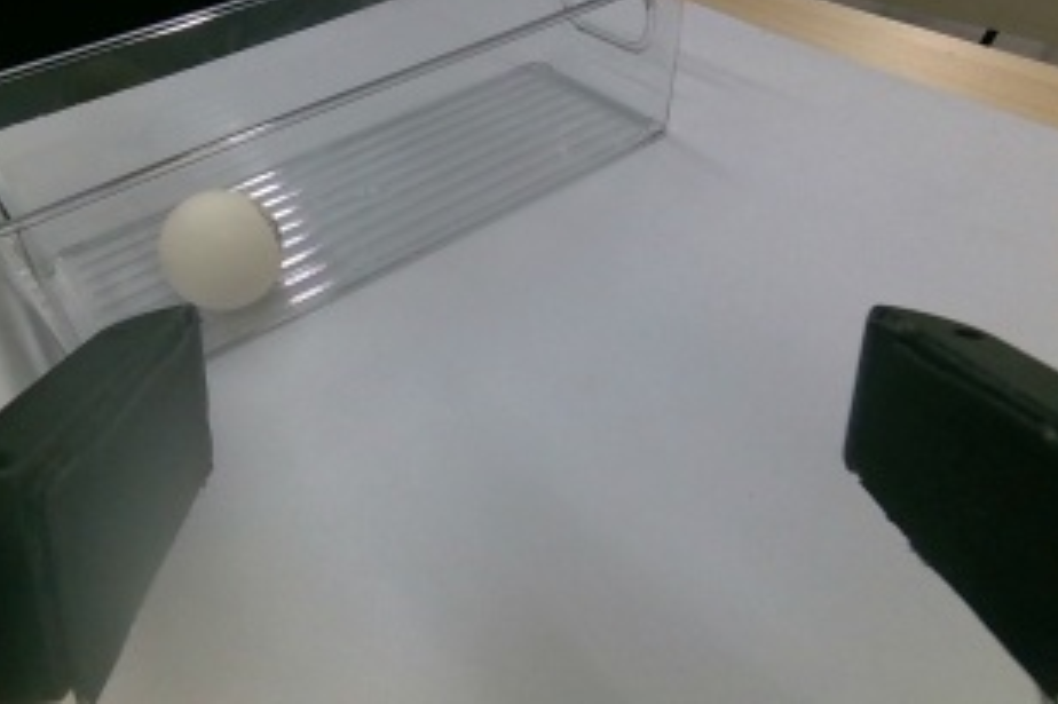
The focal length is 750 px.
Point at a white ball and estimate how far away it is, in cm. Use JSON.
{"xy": [221, 248], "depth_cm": 22.9}
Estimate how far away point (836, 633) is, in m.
0.17
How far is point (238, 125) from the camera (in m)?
0.31
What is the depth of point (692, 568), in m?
0.18
